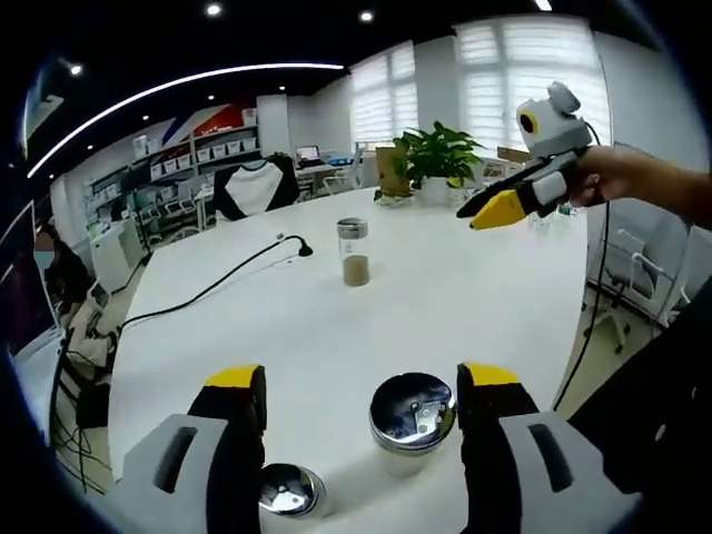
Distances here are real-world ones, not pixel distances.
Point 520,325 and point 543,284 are 174 millimetres apart.
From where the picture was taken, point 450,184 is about 890 millimetres away.
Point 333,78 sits 3630 millimetres from the camera.
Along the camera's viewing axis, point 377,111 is 3135 millimetres out.
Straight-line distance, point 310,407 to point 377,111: 3898 millimetres.
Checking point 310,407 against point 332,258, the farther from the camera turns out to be point 332,258.
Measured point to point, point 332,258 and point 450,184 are 629 millimetres apart.
